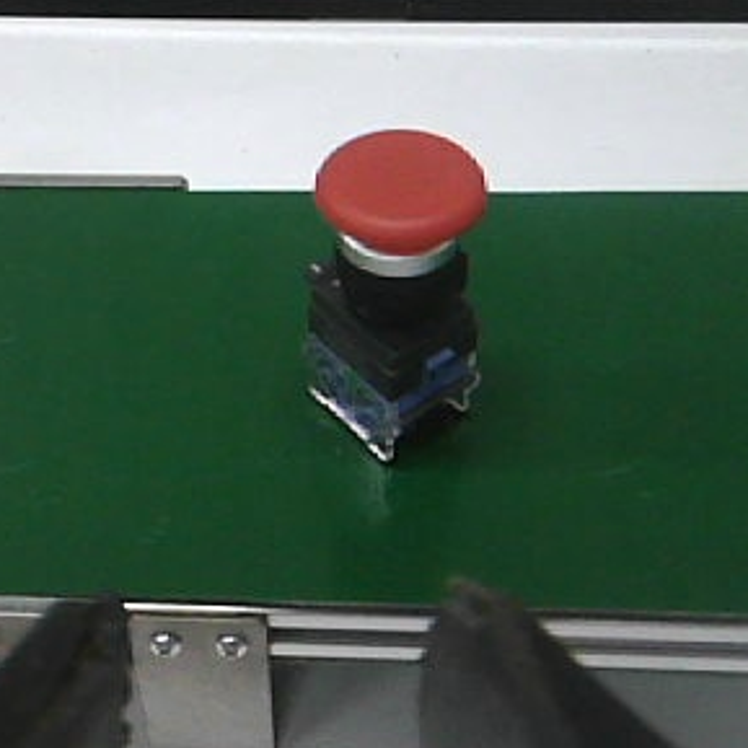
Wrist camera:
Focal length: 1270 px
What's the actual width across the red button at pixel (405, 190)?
37 millimeters
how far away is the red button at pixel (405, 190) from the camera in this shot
279 millimeters
